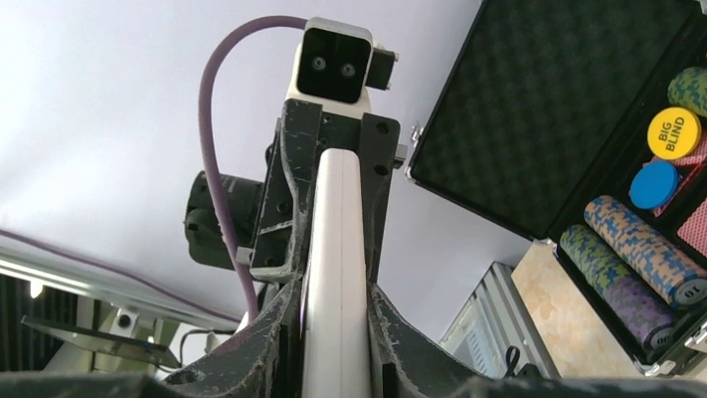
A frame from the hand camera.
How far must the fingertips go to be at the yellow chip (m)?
Something like 0.438 metres.
